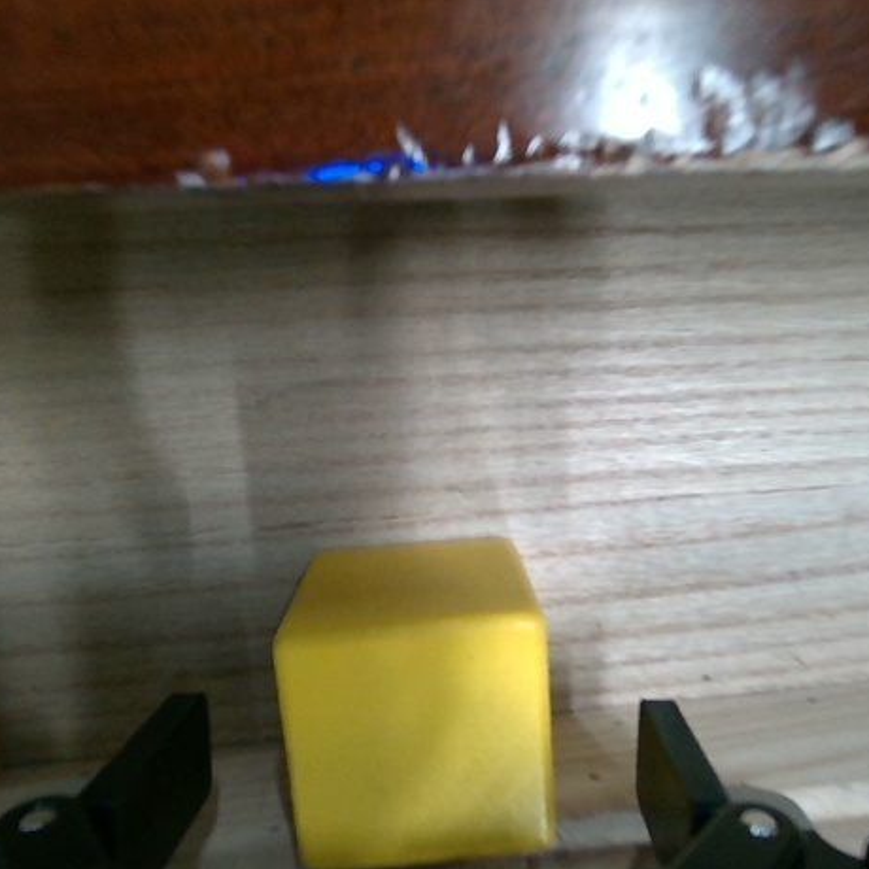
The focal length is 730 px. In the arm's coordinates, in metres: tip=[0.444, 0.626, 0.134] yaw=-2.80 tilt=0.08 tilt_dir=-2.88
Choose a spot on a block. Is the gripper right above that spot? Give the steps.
Block: pixel (416, 705)
Where the gripper would land: (430, 716)
Offset right in the image ≈ -0.003 m
Offset up in the image ≈ 0.017 m
Image right, in the arm's axes = (cos(yaw), sin(yaw)) = (cos(-2.80), sin(-2.80)) = (-0.942, -0.335)
Image up, in the arm's axes = (-sin(yaw), cos(yaw)) = (0.335, -0.942)
Move = offset right · image right + offset up · image up = -0.003 · (-0.942, -0.335) + 0.017 · (0.335, -0.942) = (0.009, -0.015) m
New position = tip + move = (0.444, 0.626) + (0.009, -0.015) = (0.453, 0.611) m
Length of the move = √(0.009² + (-0.015)²) = 0.017 m
Lined up (within 0.02 m)? 0.017 < 0.02, so yes
